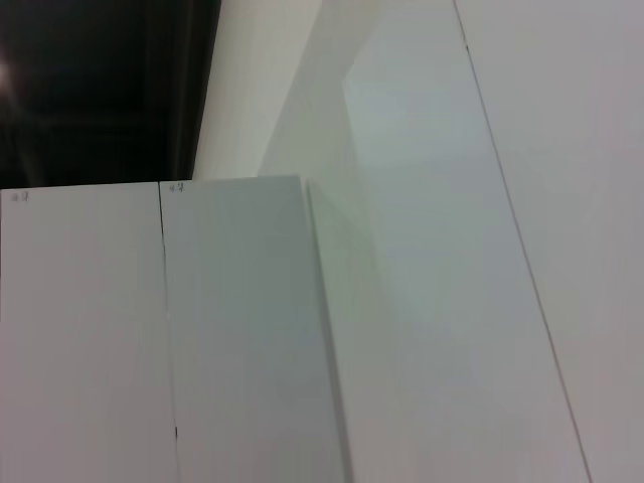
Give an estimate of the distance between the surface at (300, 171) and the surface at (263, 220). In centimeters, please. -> 15.0 cm.
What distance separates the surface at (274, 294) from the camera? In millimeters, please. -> 1405 mm.
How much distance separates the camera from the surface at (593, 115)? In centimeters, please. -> 59.9 cm.
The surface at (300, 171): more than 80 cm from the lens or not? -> Yes.
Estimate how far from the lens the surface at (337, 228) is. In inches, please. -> 49.8 in.
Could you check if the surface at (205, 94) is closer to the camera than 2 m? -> No.
